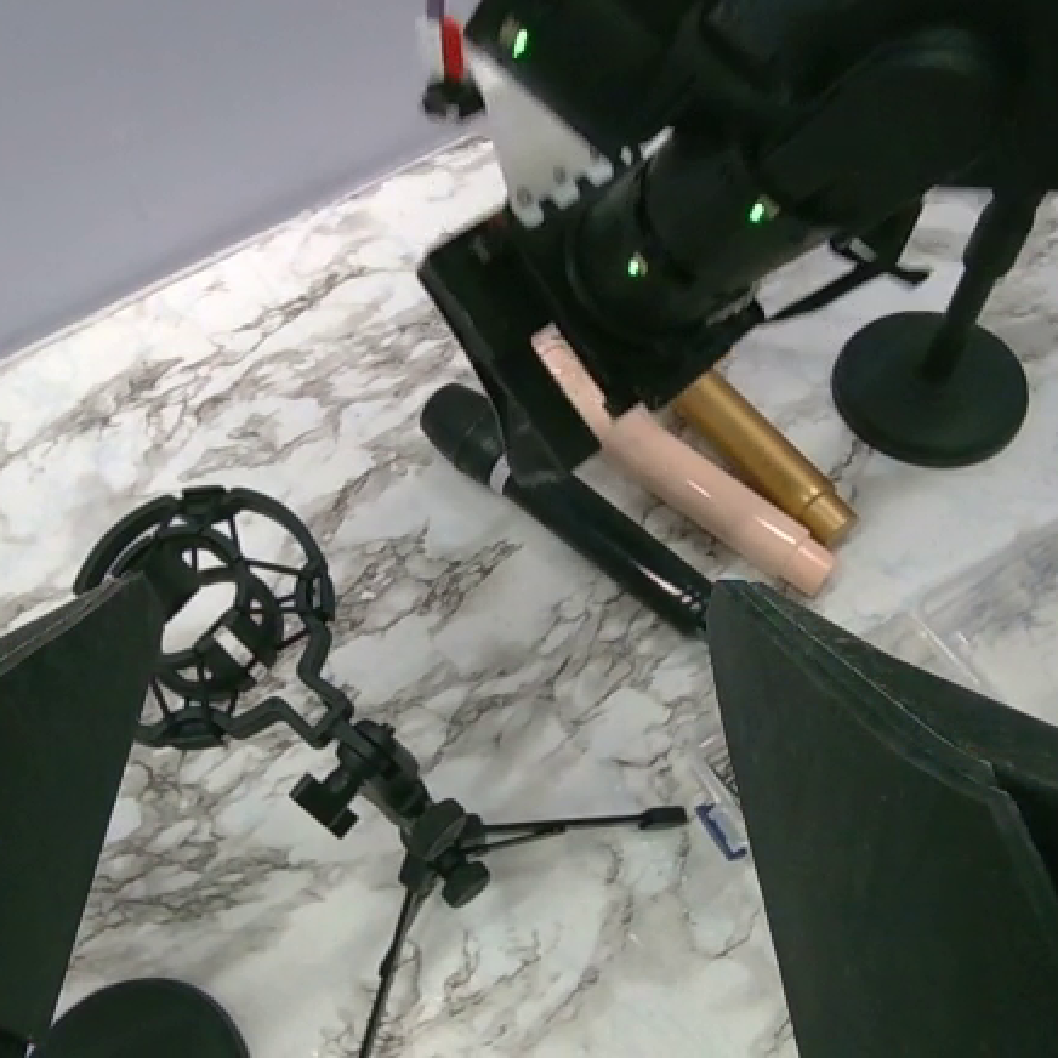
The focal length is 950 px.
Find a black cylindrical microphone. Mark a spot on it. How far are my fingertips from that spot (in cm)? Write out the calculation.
Where the fingertips would meet: at (438, 607), depth ≈ 14.9 cm
Black cylindrical microphone: at (459, 425), depth ≈ 54.7 cm
Ahead = object depth − fingertip depth = 54.7 − 14.9 = 39.8 cm
Right of the fingertips ≈ -0.5 cm
Down from the fingertips ≈ -5.4 cm
Total distance = √(ahead² + right² + down²) = √(39.8² + (-0.5)² + (-5.4)²) = 40.2 cm
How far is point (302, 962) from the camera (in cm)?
44.1
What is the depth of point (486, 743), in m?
0.488
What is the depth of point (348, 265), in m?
0.683
